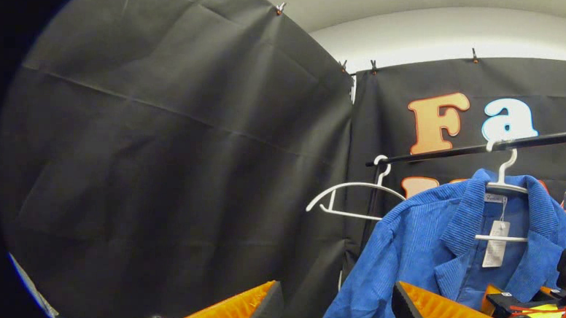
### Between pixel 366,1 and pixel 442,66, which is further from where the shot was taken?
pixel 366,1

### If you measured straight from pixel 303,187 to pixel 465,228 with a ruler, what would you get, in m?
about 0.681 metres

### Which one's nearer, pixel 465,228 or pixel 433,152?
pixel 465,228

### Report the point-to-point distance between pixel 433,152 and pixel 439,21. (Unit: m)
about 2.238 metres

